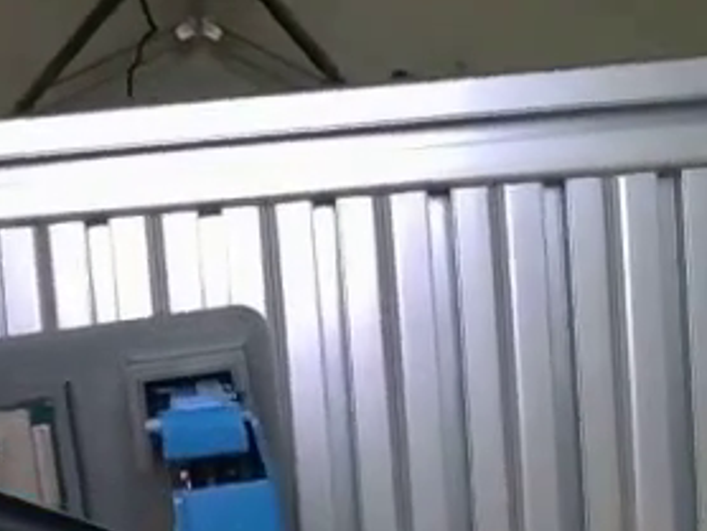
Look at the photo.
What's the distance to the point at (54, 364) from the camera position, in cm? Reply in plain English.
33.0 centimetres or so.
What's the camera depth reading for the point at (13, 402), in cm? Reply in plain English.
Roughly 32.0 centimetres.
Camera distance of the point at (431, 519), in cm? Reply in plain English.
It's 35.2 centimetres away.
